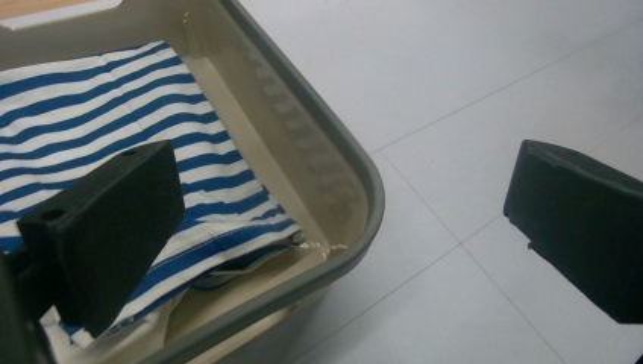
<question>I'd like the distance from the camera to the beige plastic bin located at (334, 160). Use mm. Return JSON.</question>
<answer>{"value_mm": 162}</answer>
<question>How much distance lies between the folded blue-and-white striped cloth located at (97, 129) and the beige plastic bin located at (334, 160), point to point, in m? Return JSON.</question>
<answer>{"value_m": 0.17}</answer>
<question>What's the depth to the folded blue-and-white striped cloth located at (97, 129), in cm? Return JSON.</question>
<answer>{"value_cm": 22}</answer>
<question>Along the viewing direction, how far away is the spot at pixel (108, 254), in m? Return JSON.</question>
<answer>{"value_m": 0.06}</answer>
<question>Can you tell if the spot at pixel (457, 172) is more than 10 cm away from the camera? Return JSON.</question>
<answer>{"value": true}</answer>
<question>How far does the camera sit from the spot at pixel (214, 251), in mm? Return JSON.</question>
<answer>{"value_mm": 170}</answer>
